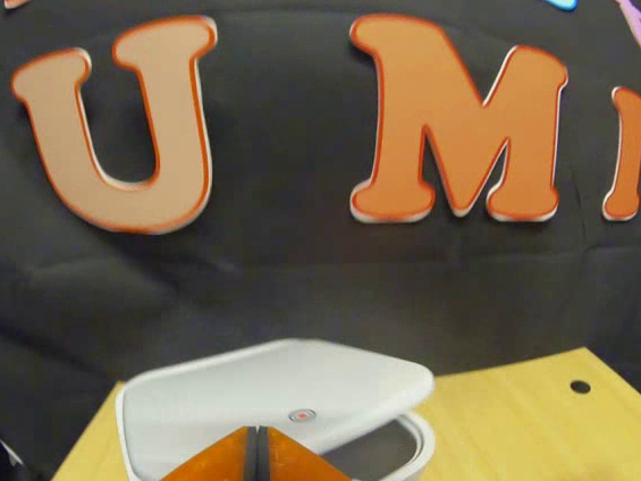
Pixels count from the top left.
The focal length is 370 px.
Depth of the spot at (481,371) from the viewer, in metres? 0.736 m
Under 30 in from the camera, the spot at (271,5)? yes
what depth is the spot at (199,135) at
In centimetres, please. 40.0 cm
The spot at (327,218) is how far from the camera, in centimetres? 49.8 cm
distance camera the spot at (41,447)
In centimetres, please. 56.0 cm
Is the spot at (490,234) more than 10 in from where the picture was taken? yes
